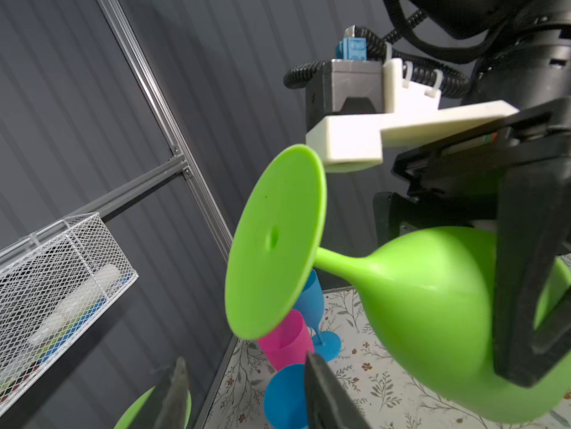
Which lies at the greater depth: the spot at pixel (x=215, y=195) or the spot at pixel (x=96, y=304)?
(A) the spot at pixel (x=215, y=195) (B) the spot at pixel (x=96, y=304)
A
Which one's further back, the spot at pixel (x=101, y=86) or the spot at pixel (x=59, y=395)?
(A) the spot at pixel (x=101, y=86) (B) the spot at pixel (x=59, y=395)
A
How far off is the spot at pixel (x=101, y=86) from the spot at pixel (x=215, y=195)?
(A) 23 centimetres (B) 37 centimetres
B
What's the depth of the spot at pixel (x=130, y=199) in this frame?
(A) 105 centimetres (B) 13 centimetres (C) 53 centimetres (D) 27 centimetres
C
